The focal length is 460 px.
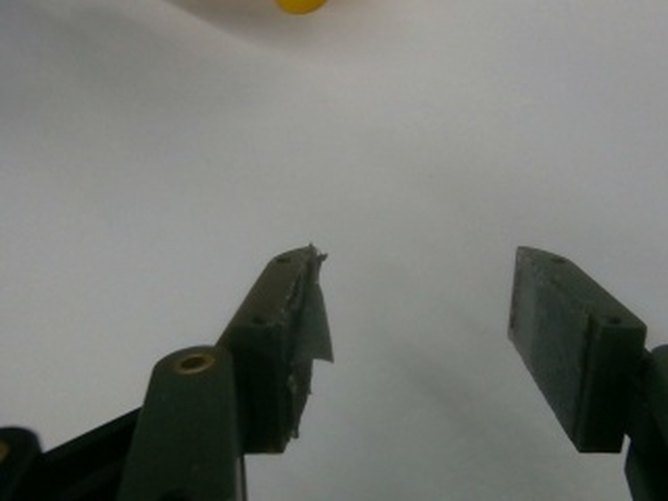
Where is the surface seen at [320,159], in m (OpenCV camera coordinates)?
(-0.005, -0.038, 0.191)

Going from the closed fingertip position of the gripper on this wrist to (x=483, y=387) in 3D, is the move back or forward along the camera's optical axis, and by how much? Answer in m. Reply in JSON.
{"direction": "forward", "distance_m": 0.032}

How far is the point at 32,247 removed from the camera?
0.185m

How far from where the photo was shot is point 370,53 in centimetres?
21.9

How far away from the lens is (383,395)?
0.145 metres

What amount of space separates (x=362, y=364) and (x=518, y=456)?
0.182 feet

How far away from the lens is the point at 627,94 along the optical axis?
193mm

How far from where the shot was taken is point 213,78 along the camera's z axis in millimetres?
219

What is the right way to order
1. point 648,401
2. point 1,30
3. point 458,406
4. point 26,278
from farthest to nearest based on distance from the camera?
1. point 1,30
2. point 26,278
3. point 458,406
4. point 648,401

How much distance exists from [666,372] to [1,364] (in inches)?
7.56

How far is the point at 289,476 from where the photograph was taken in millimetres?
138

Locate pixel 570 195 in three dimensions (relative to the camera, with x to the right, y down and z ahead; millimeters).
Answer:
(94, -22, 172)

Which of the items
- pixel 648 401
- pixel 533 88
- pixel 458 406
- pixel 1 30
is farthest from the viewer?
pixel 1 30

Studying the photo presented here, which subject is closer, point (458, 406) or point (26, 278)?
point (458, 406)

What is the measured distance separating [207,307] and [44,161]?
106 millimetres

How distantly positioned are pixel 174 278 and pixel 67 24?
167 mm

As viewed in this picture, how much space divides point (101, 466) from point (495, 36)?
9.13 inches

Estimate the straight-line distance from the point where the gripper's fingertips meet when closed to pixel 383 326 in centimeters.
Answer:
4.9

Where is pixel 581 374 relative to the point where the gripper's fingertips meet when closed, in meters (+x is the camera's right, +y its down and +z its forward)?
(0.021, 0.014, -0.040)

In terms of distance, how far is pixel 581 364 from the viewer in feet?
0.233

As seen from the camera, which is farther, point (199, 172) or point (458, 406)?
point (199, 172)

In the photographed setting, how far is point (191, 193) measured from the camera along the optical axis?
189mm

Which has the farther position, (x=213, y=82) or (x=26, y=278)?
(x=213, y=82)

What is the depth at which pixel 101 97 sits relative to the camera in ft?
0.723

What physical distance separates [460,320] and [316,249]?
0.192 feet

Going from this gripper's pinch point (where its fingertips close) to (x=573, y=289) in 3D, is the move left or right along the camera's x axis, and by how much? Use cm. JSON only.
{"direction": "right", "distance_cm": 2.4}

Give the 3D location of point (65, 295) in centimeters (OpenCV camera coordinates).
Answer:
(-9.7, 1.6, 17.4)
